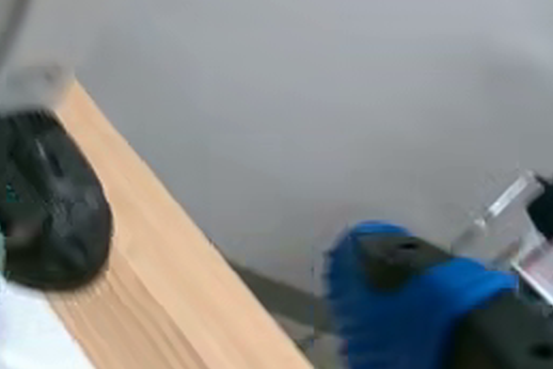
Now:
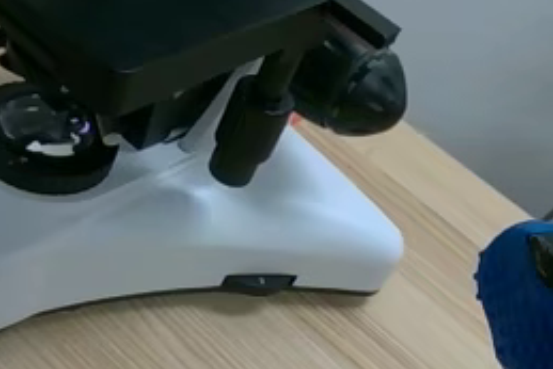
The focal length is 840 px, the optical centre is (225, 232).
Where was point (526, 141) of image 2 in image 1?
[374, 211]
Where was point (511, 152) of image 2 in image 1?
[357, 218]
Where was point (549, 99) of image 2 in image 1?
[403, 174]
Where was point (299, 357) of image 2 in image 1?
out of view
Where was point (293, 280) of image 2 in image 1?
out of view
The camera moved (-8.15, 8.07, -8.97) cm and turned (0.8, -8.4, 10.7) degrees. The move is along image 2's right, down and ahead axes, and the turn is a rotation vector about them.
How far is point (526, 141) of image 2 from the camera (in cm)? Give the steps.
Same point in image 1: (374, 211)
Lens distortion: small
With the camera's turn undone = (374, 211) rotated by (-0.8, 8.4, -10.7) degrees = (499, 182)
Parallax in y = 182 − 141 = 41 px
Pixels from centre = 182 − 232 = -50 px
Depth = (focal length × move down − pixels from centre × move ahead) / parallax = (840 × 8.07 − (-50) × (-8.97)) / 41 = (6778.8 − 448.5) / 41 = 6330.3 / 41 = 154.4 cm
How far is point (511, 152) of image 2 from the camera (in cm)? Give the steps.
Same point in image 1: (357, 218)
Lens distortion: small
With the camera's turn undone = (357, 218) rotated by (-0.8, 8.4, -10.7) degrees = (482, 193)
Parallax in y = 193 − 152 = 41 px
Pixels from centre = 193 − 232 = -39 px
Depth = (focal length × move down − pixels from centre × move ahead) / parallax = (840 × 8.07 − (-39) × (-8.97)) / 41 = (6778.8 − 349.83) / 41 = 6428.97 / 41 = 156.8 cm
